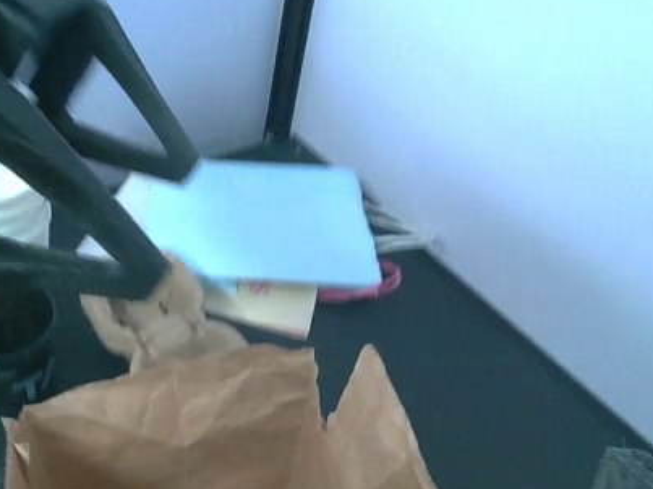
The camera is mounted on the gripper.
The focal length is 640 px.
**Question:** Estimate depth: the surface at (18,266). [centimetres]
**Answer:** 17.8

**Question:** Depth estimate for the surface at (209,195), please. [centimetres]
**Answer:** 77.3

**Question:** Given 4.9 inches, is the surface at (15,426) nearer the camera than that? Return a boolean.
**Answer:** False

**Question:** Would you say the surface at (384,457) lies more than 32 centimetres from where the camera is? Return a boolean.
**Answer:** False

